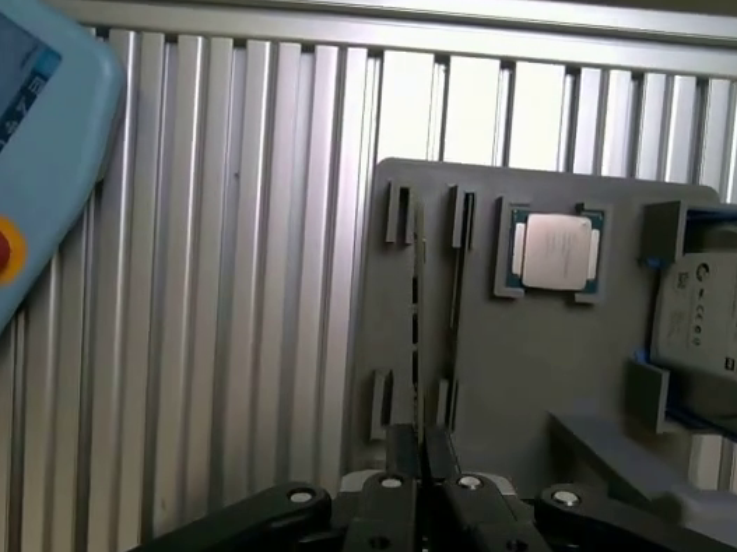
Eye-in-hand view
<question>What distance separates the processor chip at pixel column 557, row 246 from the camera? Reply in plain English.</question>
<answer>I'd say 0.309 m.</answer>
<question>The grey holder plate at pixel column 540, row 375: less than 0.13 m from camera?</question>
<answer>Nope.</answer>
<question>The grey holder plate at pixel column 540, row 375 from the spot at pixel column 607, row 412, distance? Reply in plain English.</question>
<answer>Straight line: 0.048 m.</answer>
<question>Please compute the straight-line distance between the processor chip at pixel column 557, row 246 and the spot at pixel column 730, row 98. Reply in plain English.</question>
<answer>approx 0.149 m</answer>
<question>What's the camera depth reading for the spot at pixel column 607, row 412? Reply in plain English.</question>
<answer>Maybe 0.328 m.</answer>
